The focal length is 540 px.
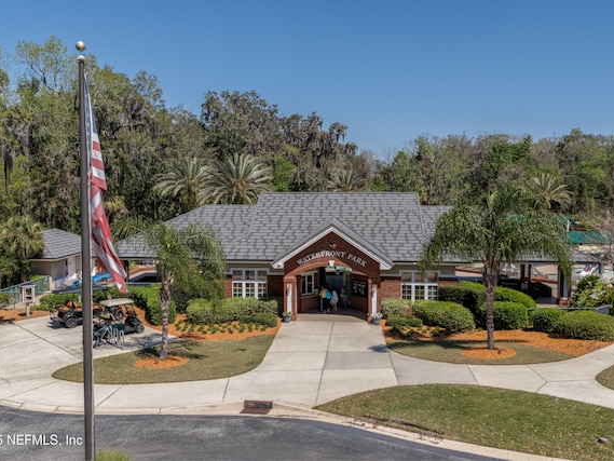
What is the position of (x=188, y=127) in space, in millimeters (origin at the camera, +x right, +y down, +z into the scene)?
(-14718, -12709, 67106)

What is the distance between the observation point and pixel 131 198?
52.8m

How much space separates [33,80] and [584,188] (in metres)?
70.7

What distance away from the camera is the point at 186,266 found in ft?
65.1

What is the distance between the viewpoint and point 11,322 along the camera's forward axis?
91.6ft

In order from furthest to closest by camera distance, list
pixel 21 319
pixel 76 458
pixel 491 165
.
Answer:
pixel 491 165 → pixel 21 319 → pixel 76 458

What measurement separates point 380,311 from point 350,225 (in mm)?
5851

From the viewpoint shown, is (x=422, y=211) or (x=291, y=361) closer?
(x=291, y=361)

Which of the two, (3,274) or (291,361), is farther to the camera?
(3,274)

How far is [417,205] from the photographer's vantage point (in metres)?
32.8

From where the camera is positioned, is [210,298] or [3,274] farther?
[3,274]

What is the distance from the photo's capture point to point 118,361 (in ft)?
67.5

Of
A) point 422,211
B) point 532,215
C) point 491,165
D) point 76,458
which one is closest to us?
point 76,458

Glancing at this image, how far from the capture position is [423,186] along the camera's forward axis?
63.2 metres

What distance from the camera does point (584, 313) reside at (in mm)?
23574

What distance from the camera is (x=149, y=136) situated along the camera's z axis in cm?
5236

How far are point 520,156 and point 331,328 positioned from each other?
62440mm

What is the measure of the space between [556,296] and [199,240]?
79.6 ft

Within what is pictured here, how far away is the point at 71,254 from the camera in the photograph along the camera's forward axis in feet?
124

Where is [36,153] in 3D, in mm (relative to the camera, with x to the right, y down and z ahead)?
(-24348, -6887, 48697)

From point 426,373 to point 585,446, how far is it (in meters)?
6.77

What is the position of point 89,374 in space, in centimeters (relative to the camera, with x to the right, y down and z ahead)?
(-390, 257, 970)

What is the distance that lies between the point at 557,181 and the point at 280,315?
51.3 m
